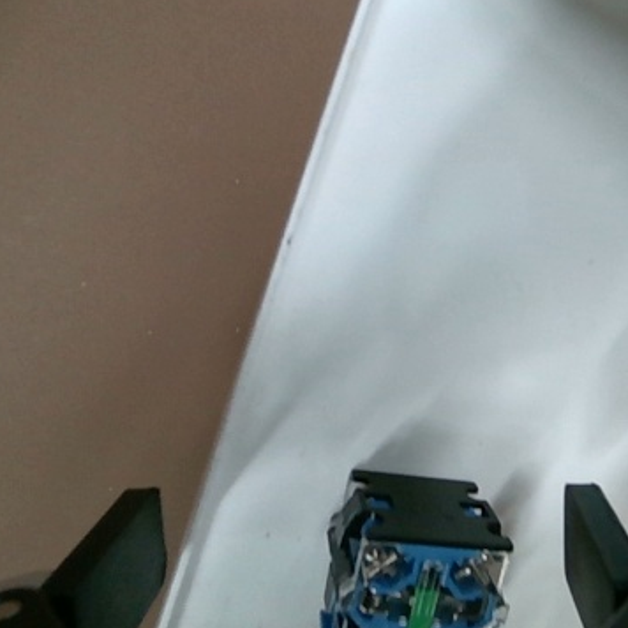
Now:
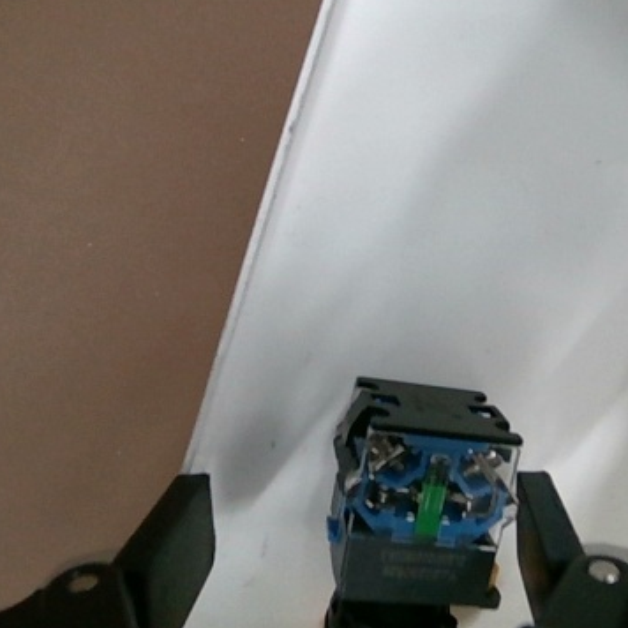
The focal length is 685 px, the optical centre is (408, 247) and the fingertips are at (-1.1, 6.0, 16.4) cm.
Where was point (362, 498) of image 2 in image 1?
[355, 604]
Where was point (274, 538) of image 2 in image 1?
[268, 625]
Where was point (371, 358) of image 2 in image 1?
[367, 445]
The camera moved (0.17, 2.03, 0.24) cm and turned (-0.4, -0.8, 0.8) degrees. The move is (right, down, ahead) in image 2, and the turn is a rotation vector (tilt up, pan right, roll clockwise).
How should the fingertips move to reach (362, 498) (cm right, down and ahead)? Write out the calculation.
In image 1: (355, 604)
Lens distortion: small
With the camera's turn undone = (355, 604) rotated by (0.4, 0.8, -0.8) degrees = (370, 598)
Parallax in y = 598 - 498 = 100 px
Pixels from centre = 598 - 247 = 351 px
Depth = (focal length * move down - pixels from centre * move ahead) / parallax = (685 * 2.03 - 351 * 0.24) / 100 = (1390.55 - 84.24) / 100 = 1306.31 / 100 = 13.1 cm
Right of the camera = (x - centre x) * depth / focal length = (362 - 408) * 13.1 / 685 = -0.9 cm
Down from the camera = (y - centre y) * depth / focal length = (498 - 247) * 13.1 / 685 = 4.8 cm
From the fingertips = (right, down, depth) - fingertips = (-0.9, 4.8, 13.1) - (-1.1, 6.0, 16.4) = (0.2, -1.2, -3.3) cm
Between the fingers? maybe
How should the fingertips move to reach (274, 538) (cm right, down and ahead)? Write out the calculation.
In image 1: (268, 625)
Lens distortion: small
With the camera's turn undone = (268, 625) rotated by (0.4, 0.8, -0.8) degrees = (284, 620)
Parallax in y = 620 - 538 = 82 px
Pixels from centre = 620 - 247 = 373 px
Depth = (focal length * move down - pixels from centre * move ahead) / parallax = (685 * 2.03 - 373 * 0.24) / 82 = (1390.55 - 89.52) / 82 = 1301.03 / 82 = 15.9 cm
Right of the camera = (x - centre x) * depth / focal length = (274 - 408) * 15.9 / 685 = -3.1 cm
Down from the camera = (y - centre y) * depth / focal length = (538 - 247) * 15.9 / 685 = 6.8 cm
From the fingertips = (right, down, depth) - fingertips = (-3.1, 6.8, 15.9) - (-1.1, 6.0, 16.4) = (-2.0, 0.8, -0.5) cm
Between the fingers? maybe
